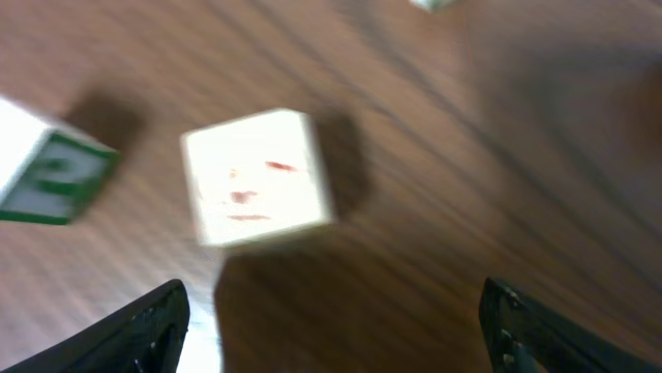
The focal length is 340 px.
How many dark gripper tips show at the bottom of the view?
Two
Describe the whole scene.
A blurry close-up looks down on a dark brown wooden surface with visible grain. A white block with red marks sits near the middle left, and a white and green one is at the left edge. Two dark gripper fingertips poke in from the bottom.
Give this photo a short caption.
Small blocks on a wooden surface
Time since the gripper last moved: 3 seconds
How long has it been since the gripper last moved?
It has been 3 seconds since the gripper last moved.
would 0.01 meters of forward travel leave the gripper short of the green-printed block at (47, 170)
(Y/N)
Y
